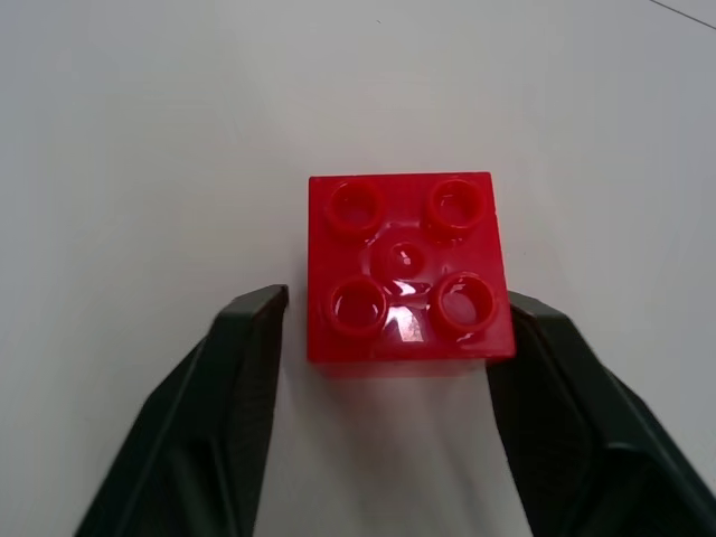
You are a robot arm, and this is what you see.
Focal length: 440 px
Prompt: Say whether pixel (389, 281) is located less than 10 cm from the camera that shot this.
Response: Yep.

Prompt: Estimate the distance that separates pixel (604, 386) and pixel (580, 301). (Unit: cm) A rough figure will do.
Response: Approximately 5 cm.

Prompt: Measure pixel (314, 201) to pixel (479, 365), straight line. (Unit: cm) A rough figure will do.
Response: Approximately 4 cm.

